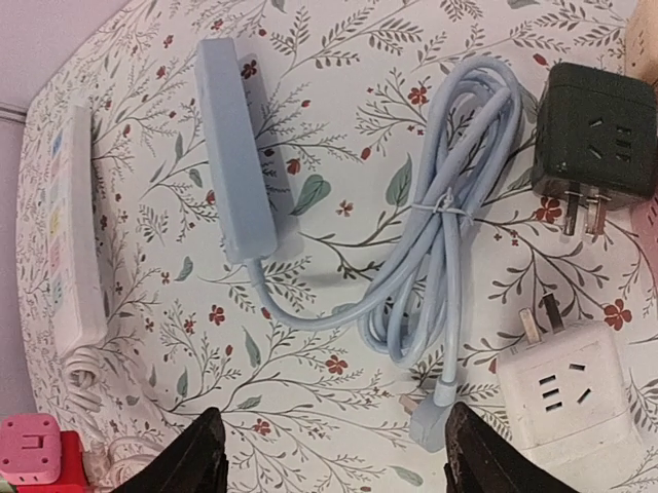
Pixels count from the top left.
If I'm looking into the lens and want the black cube adaptor at pixel (596,123) moved next to the blue power strip at pixel (234,154), do I move it to my right or left?

right

After turning the printed photo 180 degrees, which side of the blue power strip at pixel (234,154) is the black cube adaptor at pixel (596,123) on, left or right?

left

If the black cube adaptor at pixel (596,123) were perfectly sharp in this shot, would any blur on the blue power strip at pixel (234,154) come from it being in front of the focus or behind the focus?

behind the focus

